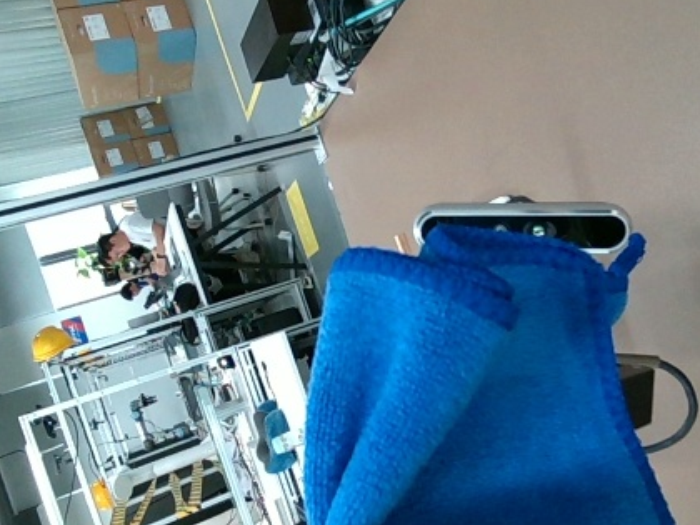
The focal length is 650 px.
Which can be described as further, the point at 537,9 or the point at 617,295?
the point at 537,9

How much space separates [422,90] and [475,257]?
82.3cm

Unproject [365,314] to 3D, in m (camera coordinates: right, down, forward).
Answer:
(0.004, 0.012, 0.148)

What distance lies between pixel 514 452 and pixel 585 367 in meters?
0.03

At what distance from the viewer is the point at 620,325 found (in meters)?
0.69

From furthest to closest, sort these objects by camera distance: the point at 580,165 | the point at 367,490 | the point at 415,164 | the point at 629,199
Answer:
the point at 415,164 > the point at 580,165 > the point at 629,199 > the point at 367,490

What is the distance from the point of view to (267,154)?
138.4 cm

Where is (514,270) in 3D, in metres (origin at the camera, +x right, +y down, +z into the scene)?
(0.042, 0.002, 0.163)

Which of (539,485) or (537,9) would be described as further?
(537,9)

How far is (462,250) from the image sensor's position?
16.0 cm

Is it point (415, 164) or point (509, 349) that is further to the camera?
point (415, 164)

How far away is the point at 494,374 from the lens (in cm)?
15.9

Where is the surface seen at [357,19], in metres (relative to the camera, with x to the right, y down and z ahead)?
(0.012, -0.364, 1.002)

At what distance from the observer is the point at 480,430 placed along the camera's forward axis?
156mm

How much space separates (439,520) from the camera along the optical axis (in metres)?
0.15

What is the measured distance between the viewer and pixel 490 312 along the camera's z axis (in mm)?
138

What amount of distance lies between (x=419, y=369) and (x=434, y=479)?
3.3 cm

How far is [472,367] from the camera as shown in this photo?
13.8 cm

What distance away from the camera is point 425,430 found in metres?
0.14

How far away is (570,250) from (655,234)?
0.51 m

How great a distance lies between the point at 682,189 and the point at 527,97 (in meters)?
0.23

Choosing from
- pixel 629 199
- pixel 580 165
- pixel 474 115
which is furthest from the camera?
pixel 474 115

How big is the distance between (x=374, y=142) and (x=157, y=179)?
47.7 cm
